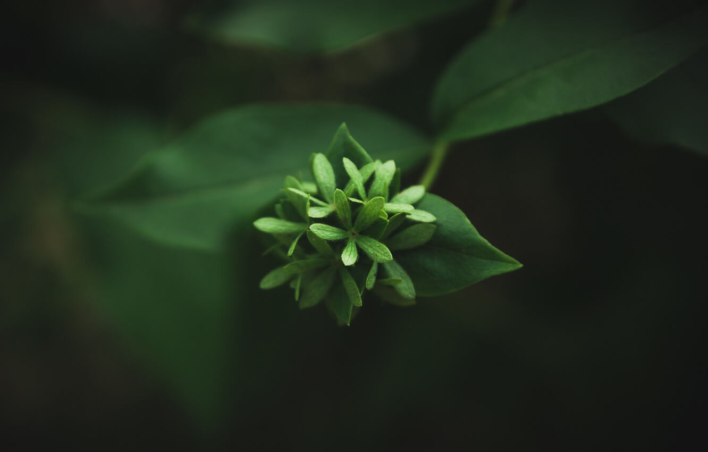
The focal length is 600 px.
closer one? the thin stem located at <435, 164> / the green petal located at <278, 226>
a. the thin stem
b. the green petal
b. the green petal
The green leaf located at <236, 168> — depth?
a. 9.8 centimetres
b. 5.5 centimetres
a. 9.8 centimetres
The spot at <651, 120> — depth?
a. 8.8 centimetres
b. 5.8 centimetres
a. 8.8 centimetres
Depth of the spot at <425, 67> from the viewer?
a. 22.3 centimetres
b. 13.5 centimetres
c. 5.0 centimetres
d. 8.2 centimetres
b. 13.5 centimetres
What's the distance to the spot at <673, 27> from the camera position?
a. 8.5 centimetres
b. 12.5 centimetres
a. 8.5 centimetres
